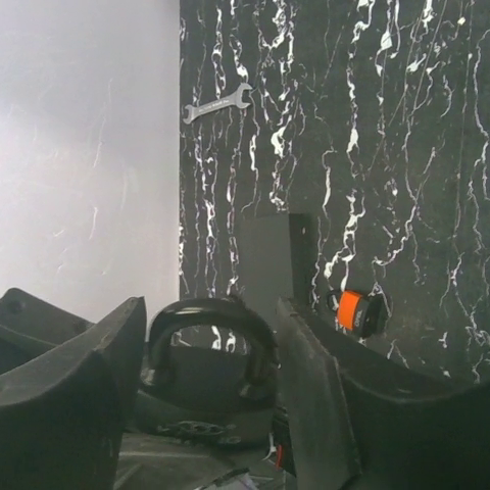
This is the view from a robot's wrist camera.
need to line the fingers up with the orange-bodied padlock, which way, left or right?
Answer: right
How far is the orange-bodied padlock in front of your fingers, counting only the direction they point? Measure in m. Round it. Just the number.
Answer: 0.19
